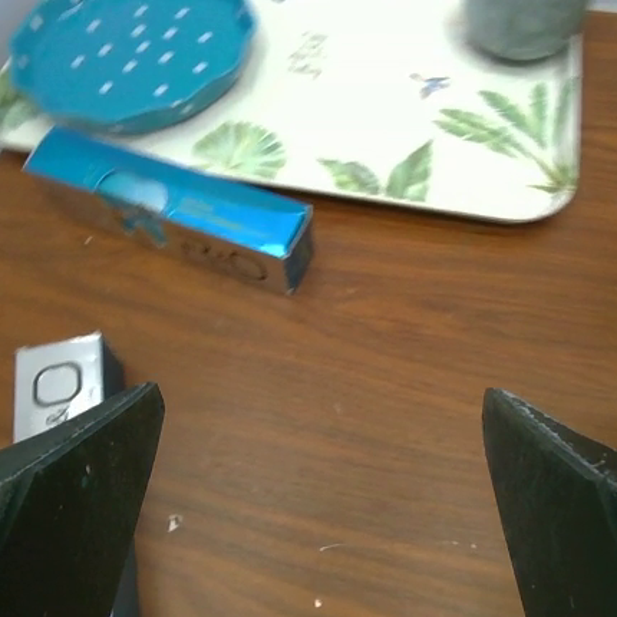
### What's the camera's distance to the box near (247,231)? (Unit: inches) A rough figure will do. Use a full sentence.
Looking through the camera, the box near (247,231) is about 13 inches away.

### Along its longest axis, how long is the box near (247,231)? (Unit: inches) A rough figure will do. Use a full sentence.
Along its longest axis, the box near (247,231) measures 8 inches.

